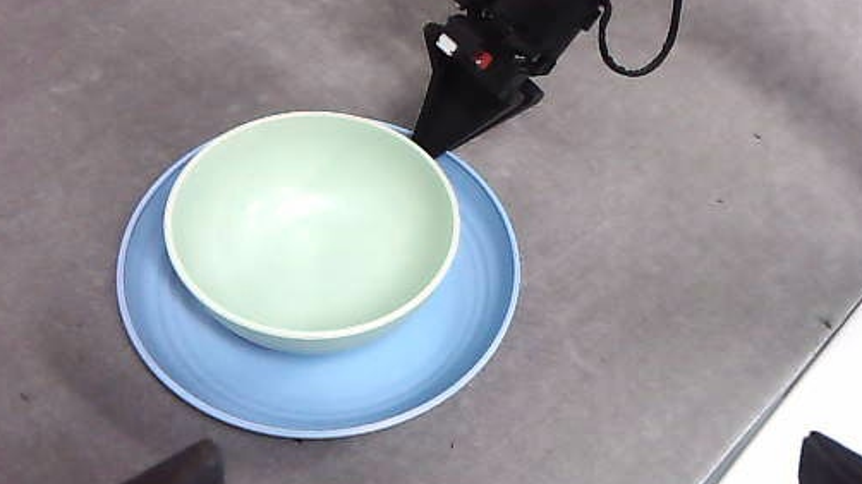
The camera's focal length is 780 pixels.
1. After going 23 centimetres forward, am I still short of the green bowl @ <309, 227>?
yes
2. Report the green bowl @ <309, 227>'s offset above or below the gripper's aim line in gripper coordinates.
down: 6.2 centimetres
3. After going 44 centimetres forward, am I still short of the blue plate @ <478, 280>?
no
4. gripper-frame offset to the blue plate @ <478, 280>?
left: 2.1 centimetres / down: 8.8 centimetres / forward: 30.5 centimetres
